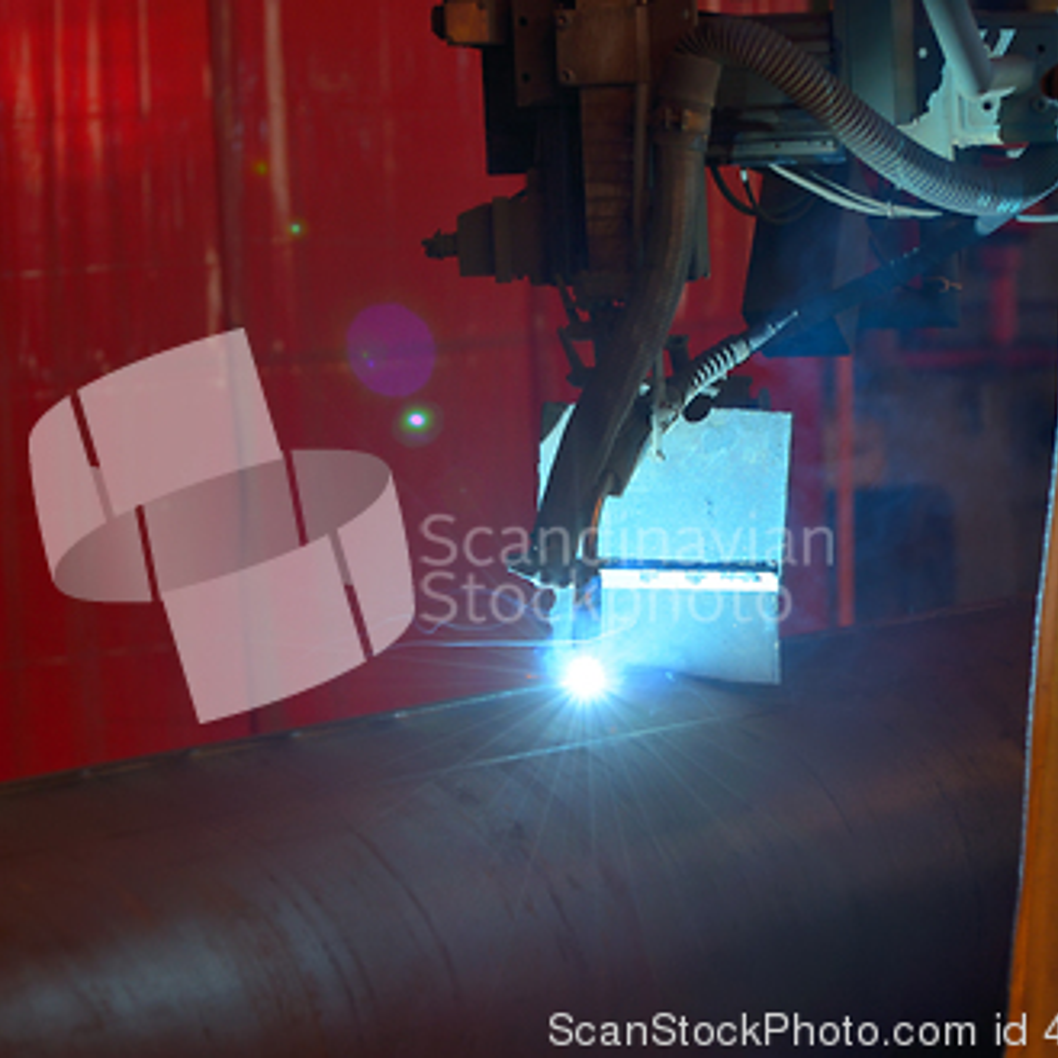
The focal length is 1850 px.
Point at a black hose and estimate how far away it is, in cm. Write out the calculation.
Position in the image: (635, 326)
Edges: (545, 583), (712, 62)
Size in the image = sqrt((712 - 545)^2 + (583 - 62)^2) = 547 px
Real size ≈ 44.0 cm
Depth = focal length * real size / size in the image = 1850 * 44.0 / 547 = 148.8 cm
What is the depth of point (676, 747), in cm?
153.4
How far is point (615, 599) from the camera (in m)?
1.689
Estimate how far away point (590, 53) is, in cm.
149.5
